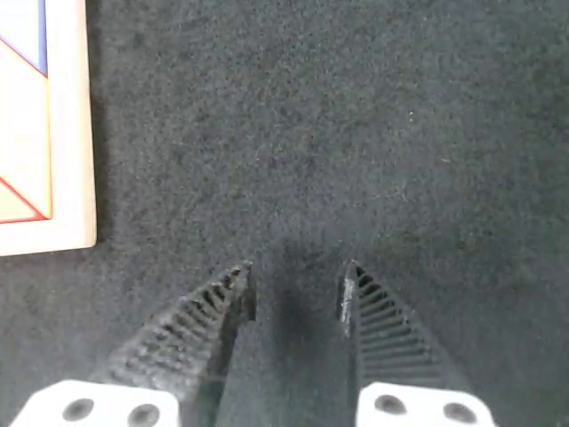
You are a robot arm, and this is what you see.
The camera is separated from pixel (399, 62) by 16 centimetres.
The distance from the camera to pixel (78, 125) comes out to 15 centimetres.
The scene depth at pixel (90, 113) is 16 centimetres.
